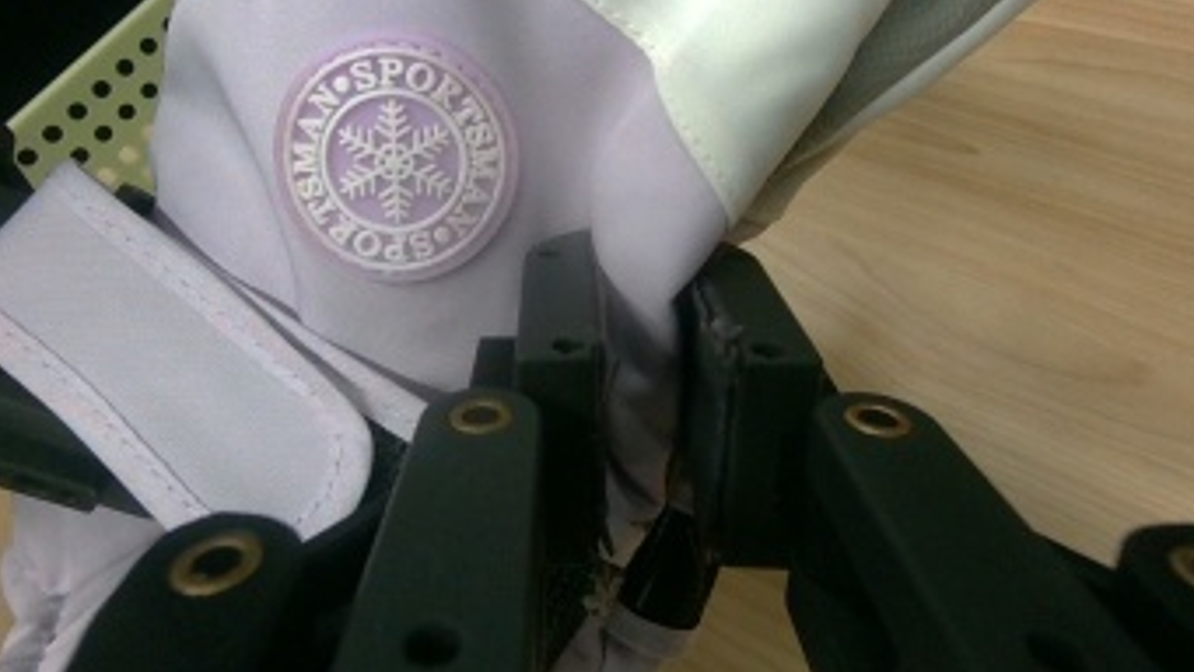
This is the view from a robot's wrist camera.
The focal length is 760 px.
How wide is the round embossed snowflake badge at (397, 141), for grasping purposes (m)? About 0.028m.
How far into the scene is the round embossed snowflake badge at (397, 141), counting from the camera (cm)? About 9.3cm.
